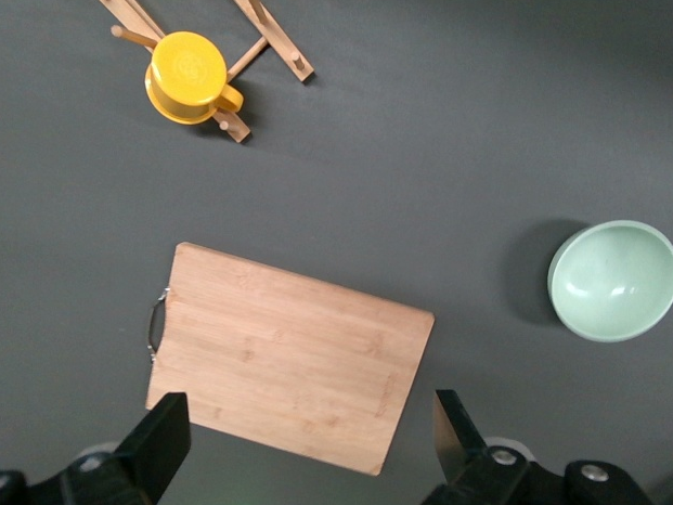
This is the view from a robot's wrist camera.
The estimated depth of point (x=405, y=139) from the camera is 50 cm.
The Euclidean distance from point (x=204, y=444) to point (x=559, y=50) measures 67 cm.
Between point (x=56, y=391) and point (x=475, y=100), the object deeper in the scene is point (x=56, y=391).
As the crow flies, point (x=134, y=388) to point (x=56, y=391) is 11 cm.
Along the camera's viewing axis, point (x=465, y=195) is 50 cm out.
